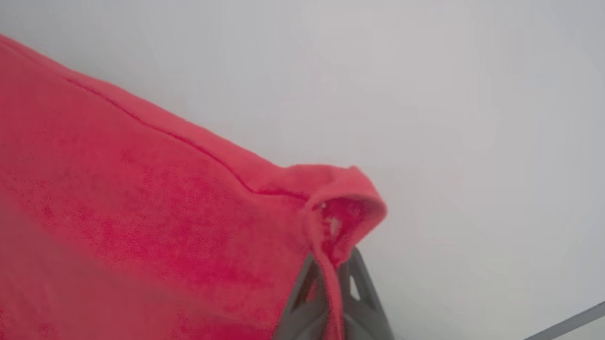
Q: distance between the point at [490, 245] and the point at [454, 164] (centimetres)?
12.5
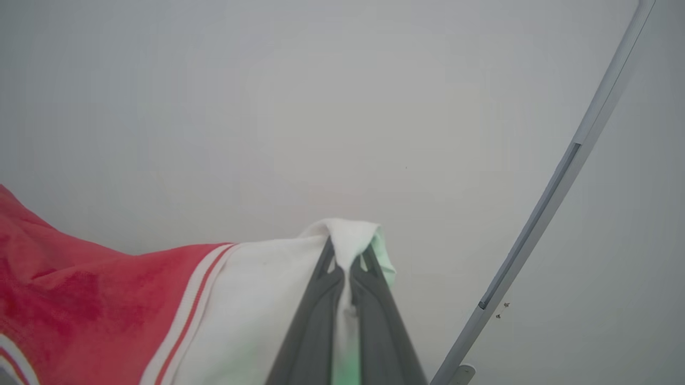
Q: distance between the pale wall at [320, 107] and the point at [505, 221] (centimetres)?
37.5
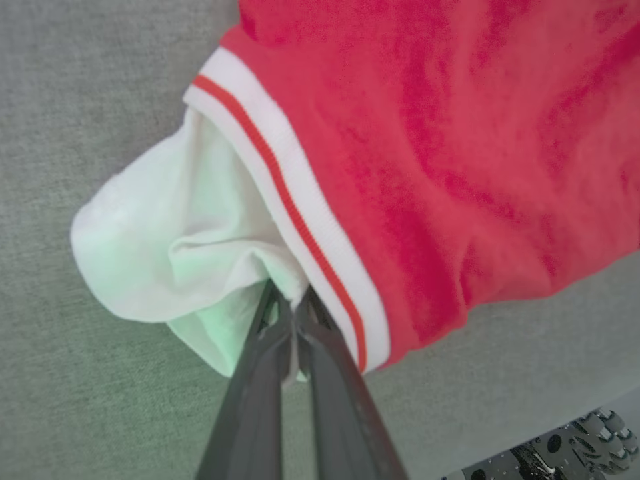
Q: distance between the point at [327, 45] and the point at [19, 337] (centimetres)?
14.6
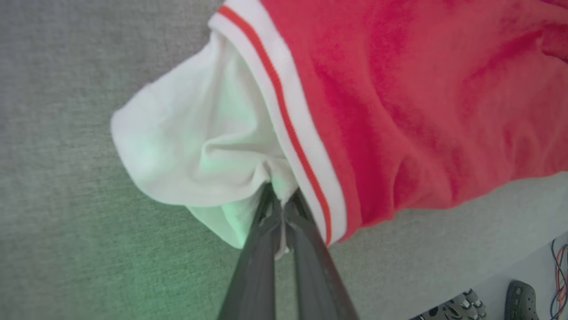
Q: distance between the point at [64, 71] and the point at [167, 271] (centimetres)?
9.1
